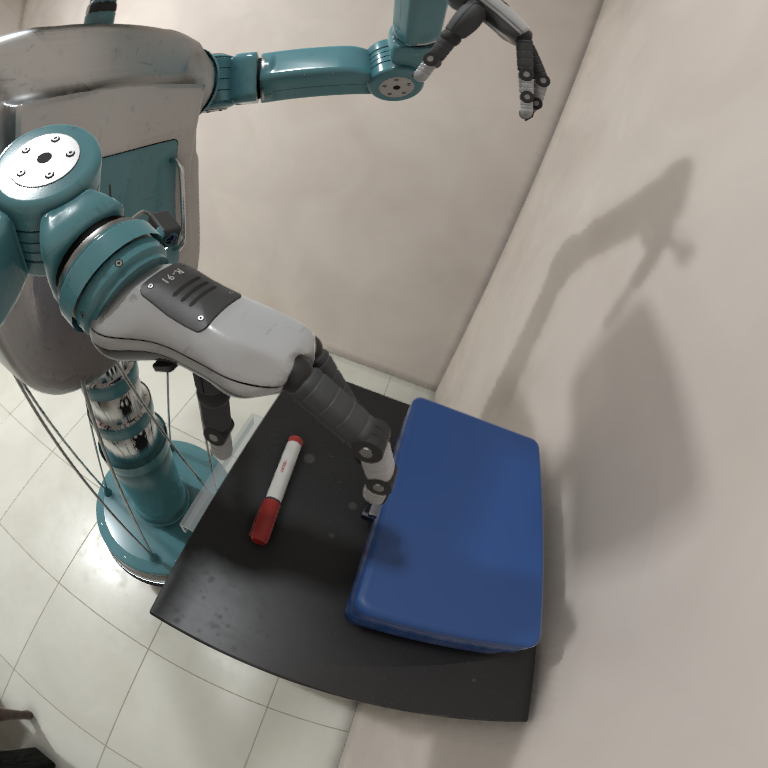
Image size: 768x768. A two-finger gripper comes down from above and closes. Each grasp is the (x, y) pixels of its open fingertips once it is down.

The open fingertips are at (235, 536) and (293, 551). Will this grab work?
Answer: No

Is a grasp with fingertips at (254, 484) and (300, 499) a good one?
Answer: Yes

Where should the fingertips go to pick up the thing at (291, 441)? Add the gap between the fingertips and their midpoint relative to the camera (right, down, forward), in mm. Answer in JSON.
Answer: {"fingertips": [[261, 483], [295, 494]], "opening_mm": 39, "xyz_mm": [-115, 114, 369]}

